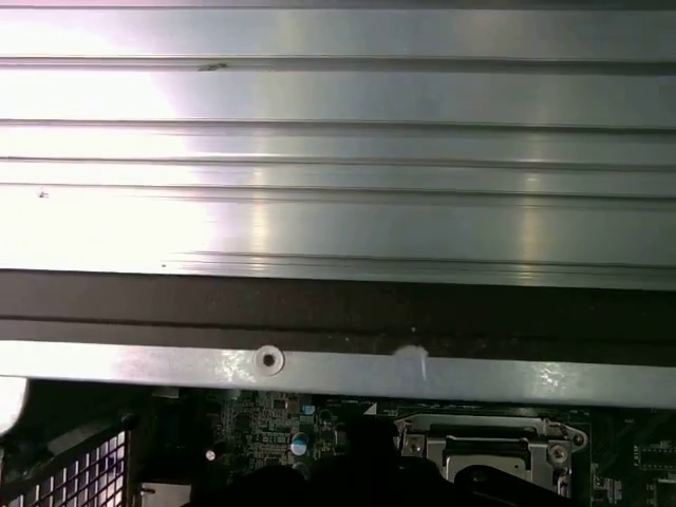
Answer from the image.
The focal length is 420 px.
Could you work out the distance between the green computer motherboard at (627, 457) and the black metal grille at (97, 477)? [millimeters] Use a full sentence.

The green computer motherboard at (627, 457) and the black metal grille at (97, 477) are 242 millimetres apart.

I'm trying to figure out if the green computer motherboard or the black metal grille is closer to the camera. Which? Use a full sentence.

Depth-wise, of the green computer motherboard and the black metal grille, the nearer is the black metal grille.

